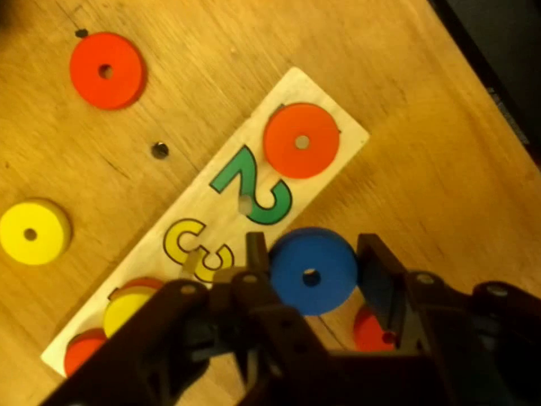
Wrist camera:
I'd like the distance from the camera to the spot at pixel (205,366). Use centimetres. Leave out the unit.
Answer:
12
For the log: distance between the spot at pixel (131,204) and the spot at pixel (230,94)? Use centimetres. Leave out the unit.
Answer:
8
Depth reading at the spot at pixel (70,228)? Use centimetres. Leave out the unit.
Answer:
22
